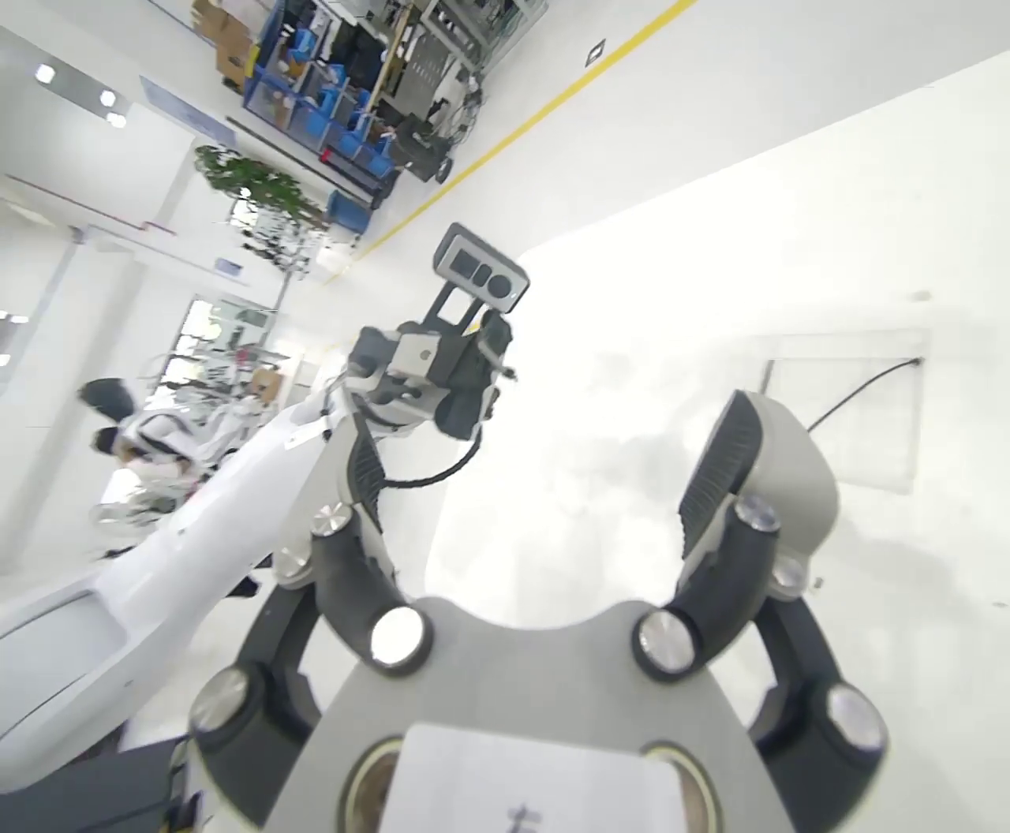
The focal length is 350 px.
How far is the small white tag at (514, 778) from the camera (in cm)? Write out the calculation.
True size ≈ 3.7 cm
Edge pixels: (393, 778), (678, 778)
Apparent size = 678 - 393 = 285 px
Depth = focal length * true size / apparent size = 350 * 3.7 / 285 = 4.5 cm
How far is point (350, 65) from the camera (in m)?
3.56
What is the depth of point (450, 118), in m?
3.46
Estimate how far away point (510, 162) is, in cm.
240.9
